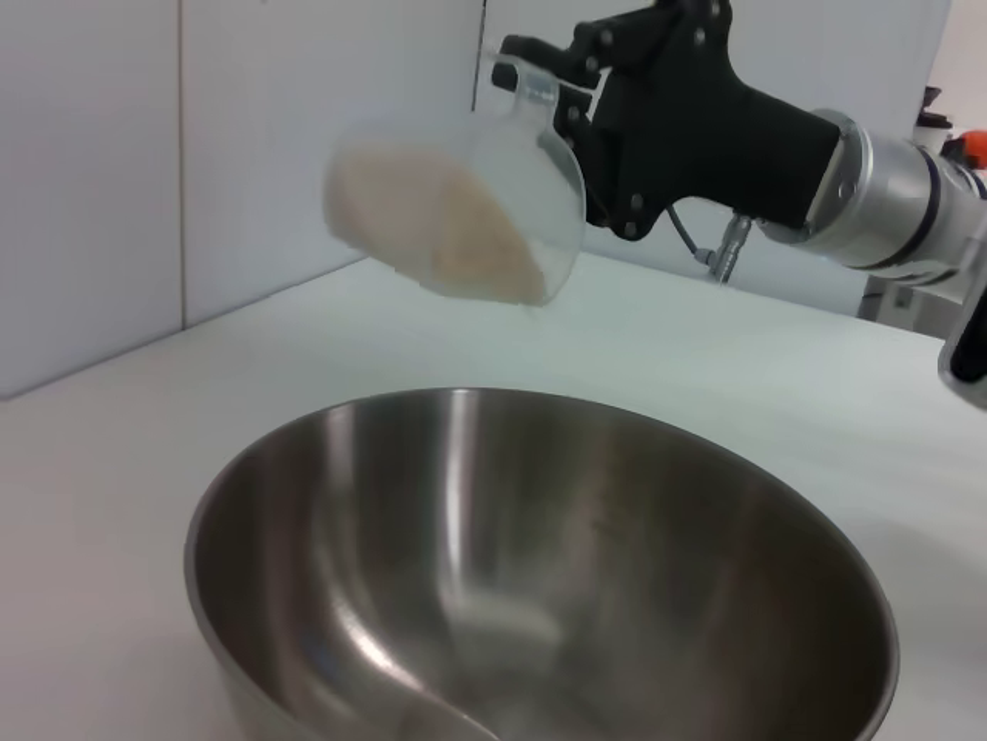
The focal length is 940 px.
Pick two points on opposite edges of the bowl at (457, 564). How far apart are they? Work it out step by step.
Actual size ≈ 21.9 cm
Edges: (185, 565), (865, 565)
Size in the image = 865 - 185 = 680 px
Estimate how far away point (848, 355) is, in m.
0.76
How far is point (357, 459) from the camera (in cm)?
38.0
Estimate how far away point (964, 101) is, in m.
2.08
